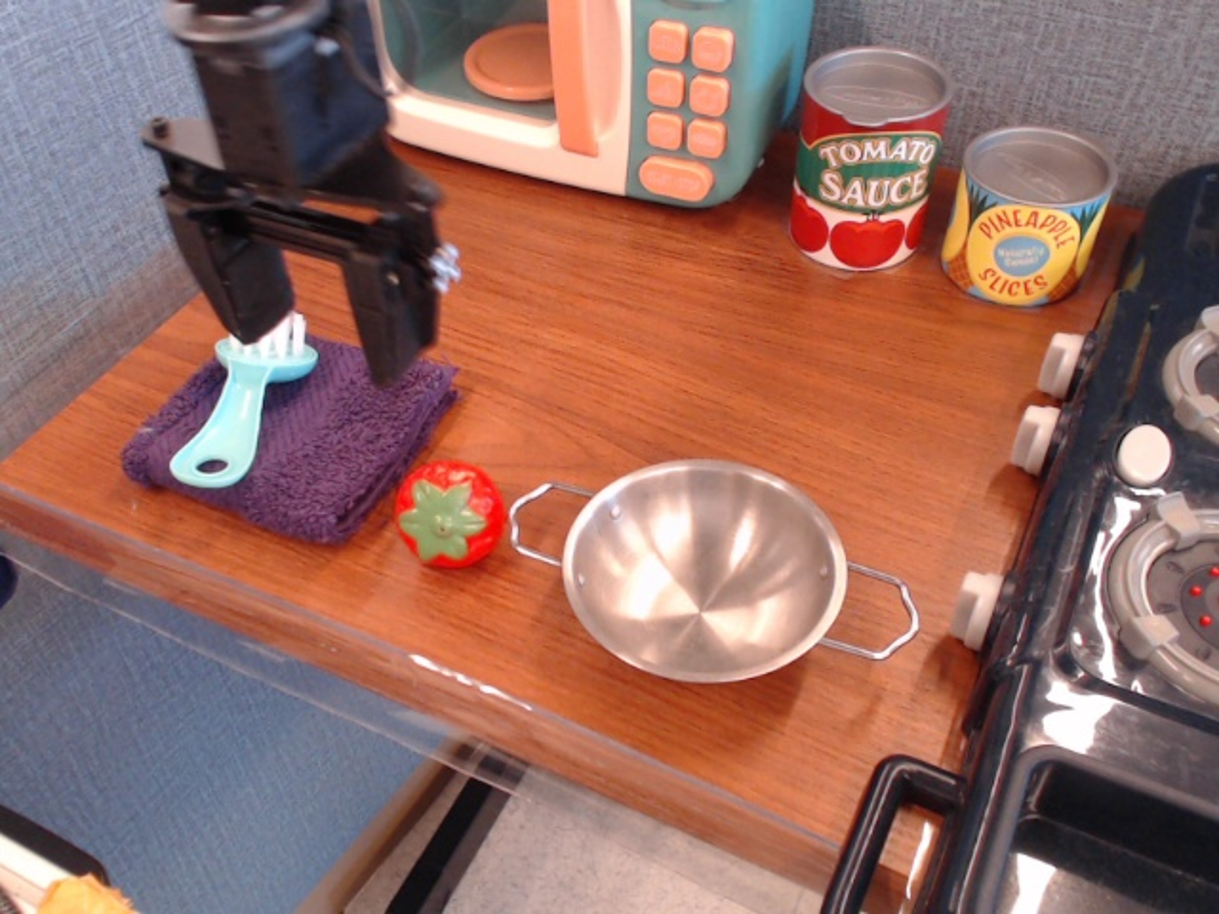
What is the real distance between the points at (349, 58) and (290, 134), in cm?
3.1
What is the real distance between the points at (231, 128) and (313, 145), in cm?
2.2
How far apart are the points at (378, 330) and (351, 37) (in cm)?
8.1
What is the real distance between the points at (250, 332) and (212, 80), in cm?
9.2
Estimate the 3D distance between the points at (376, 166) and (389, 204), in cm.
1.9
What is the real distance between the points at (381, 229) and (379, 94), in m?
0.046
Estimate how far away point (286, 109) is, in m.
0.303
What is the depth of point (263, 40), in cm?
28.6
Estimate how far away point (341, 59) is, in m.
0.317
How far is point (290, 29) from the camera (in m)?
0.289
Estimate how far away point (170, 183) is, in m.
0.353
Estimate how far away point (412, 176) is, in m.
0.320
